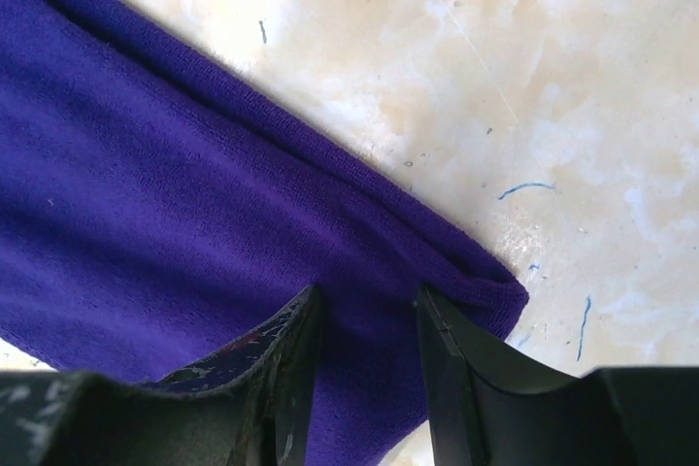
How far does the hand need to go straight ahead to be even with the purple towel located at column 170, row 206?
About 20 mm along the axis.

